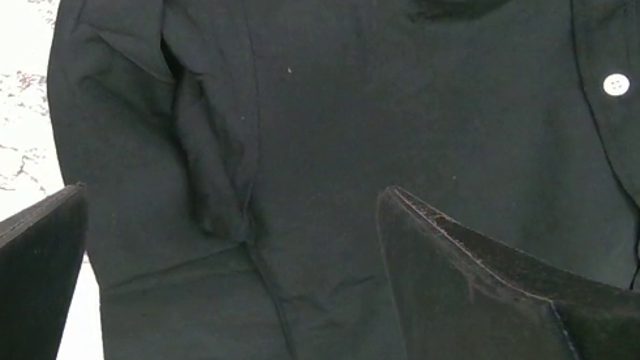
the small white button at (617, 85) fingertip range: 259 millimeters
